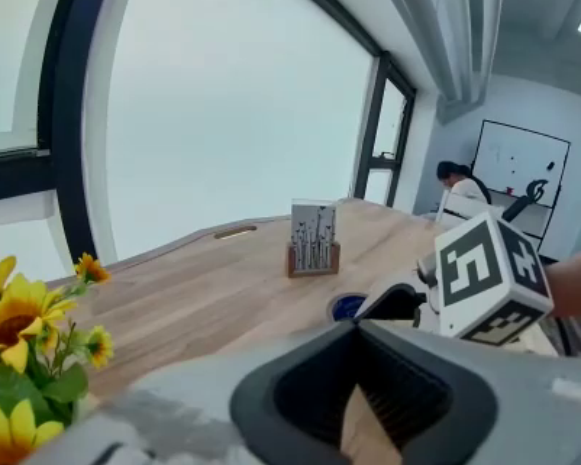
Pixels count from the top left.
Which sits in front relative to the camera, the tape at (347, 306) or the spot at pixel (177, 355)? The spot at pixel (177, 355)
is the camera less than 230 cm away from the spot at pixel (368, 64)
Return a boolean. True
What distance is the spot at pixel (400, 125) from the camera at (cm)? 175.1 cm
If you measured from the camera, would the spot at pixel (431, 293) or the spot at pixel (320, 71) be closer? The spot at pixel (431, 293)
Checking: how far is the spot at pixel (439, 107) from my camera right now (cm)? 168.7 cm
